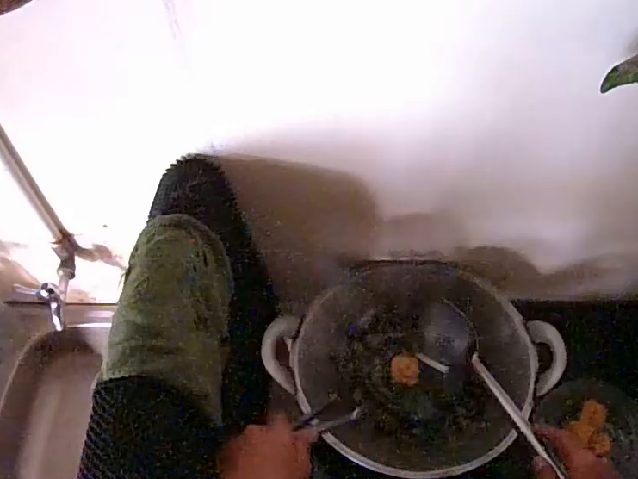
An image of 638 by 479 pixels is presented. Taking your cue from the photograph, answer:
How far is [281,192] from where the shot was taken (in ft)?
2.21

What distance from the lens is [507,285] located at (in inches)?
29.72

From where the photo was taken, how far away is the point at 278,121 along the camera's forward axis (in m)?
0.61

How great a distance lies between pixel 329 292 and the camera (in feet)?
2.42

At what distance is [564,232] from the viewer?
703mm

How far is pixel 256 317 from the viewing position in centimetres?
66.4

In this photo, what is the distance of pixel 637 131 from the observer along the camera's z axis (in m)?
0.60

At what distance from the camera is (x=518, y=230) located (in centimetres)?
70.7

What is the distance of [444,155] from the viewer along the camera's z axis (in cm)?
64.6
